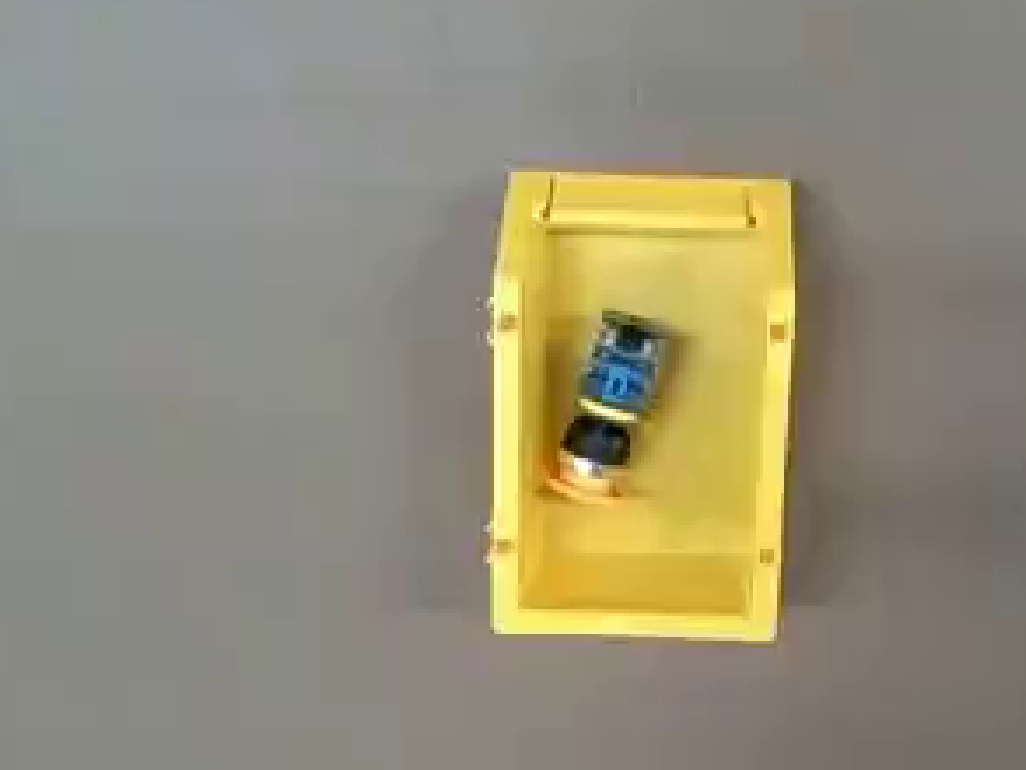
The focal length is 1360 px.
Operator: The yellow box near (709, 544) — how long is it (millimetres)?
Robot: 189
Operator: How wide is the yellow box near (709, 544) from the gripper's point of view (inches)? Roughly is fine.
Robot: 5
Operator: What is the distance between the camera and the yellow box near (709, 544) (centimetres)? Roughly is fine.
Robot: 60
